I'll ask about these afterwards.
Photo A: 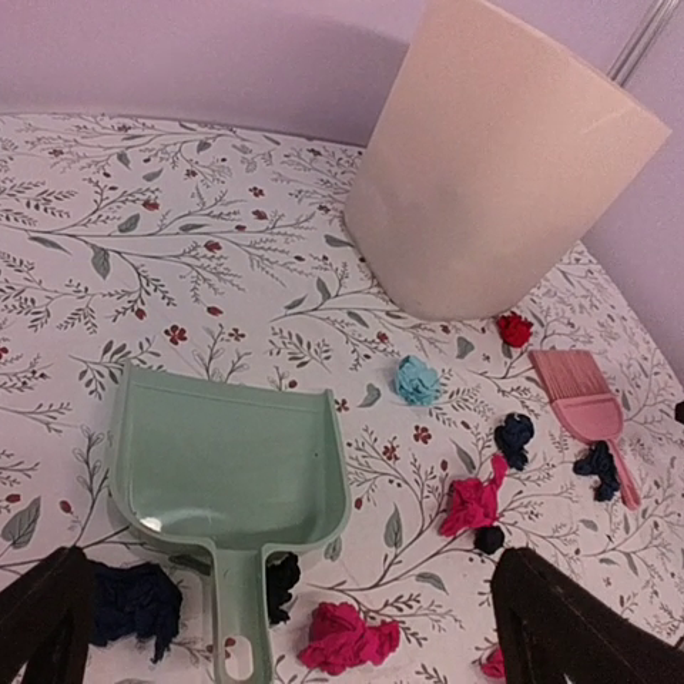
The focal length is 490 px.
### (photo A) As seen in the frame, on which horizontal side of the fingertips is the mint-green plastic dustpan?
left

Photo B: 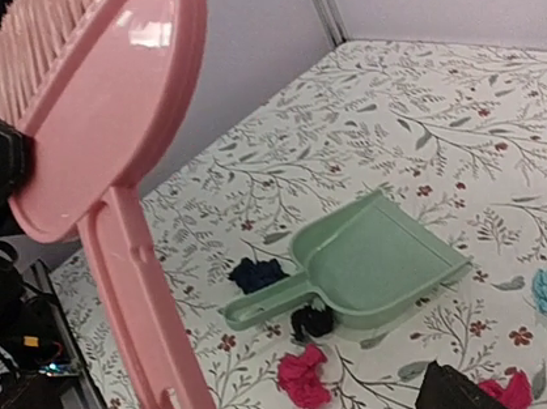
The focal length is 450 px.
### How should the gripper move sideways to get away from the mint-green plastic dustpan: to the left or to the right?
left

